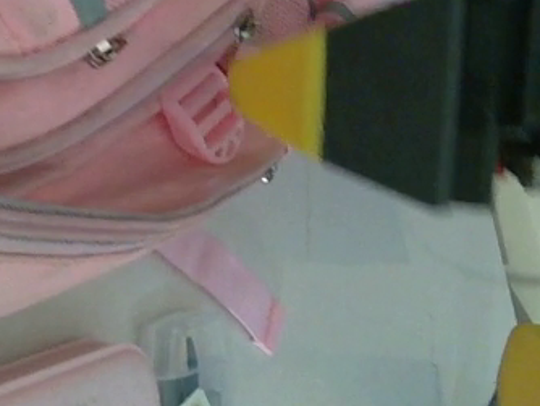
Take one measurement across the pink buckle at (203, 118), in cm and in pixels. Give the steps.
True span ≈ 3.6 cm
Edge pixels: (187, 76), (221, 163)
Span in the image = √((221 − 187)² + (163 − 76)²) = 93 px
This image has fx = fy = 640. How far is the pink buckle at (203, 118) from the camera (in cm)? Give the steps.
Distance = focal length × true span ÷ span in the image = 640 × 3.6 ÷ 93 = 24.8 cm
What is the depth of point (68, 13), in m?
0.166
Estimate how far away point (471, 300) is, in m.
0.541
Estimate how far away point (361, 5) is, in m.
0.335
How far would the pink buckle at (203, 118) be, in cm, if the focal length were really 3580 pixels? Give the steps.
Distance = focal length × true span ÷ span in the image = 3580 × 3.6 ÷ 93 = 138.6 cm
